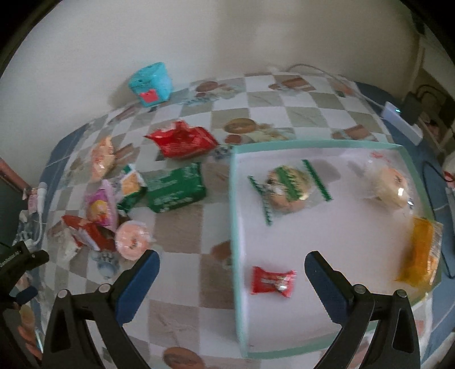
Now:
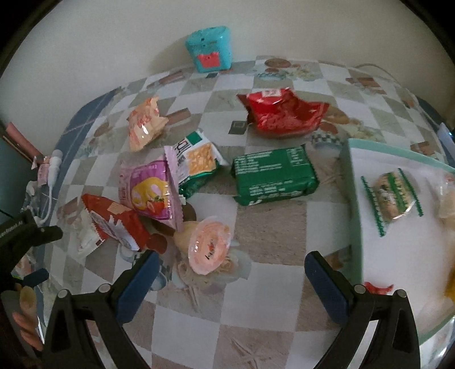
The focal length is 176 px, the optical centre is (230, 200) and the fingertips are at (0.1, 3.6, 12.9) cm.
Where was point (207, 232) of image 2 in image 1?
[129, 231]
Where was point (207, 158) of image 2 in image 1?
[134, 183]
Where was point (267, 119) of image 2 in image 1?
[169, 147]
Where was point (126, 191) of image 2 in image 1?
[88, 210]
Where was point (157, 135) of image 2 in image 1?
[110, 168]
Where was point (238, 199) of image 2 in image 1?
[151, 208]
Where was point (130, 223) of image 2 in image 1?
[91, 231]
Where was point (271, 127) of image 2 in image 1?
[173, 152]
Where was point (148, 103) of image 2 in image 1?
[103, 142]
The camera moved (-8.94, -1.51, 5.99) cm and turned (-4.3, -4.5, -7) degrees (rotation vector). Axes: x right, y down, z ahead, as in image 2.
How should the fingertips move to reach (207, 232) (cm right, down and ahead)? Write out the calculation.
Match in image 1: (129, 231)
Lens distortion: too large to triangulate
Estimated depth ~ 12.8 cm
Right of the camera = (x - centre x) * depth / focal length = (207 - 230) * 12.8 / 176 = -1.7 cm
Down from the camera = (y - centre y) * depth / focal length = (232 - 200) * 12.8 / 176 = 2.3 cm
Offset = (right, down, depth) - fingertips = (-1.7, 2.3, 12.8) - (0.1, 3.6, 12.9) = (-1.8, -1.3, -0.1) cm
Between the fingers? maybe
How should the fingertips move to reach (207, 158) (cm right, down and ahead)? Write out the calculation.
Match in image 1: (134, 183)
Lens distortion: too large to triangulate
Estimated depth ~ 16.6 cm
Right of the camera ~ -2.3 cm
Down from the camera ~ -4.1 cm
Offset = (right, down, depth) - fingertips = (-2.3, -4.1, 16.6) - (0.1, 3.6, 12.9) = (-2.4, -7.7, 3.7) cm
Between the fingers? no
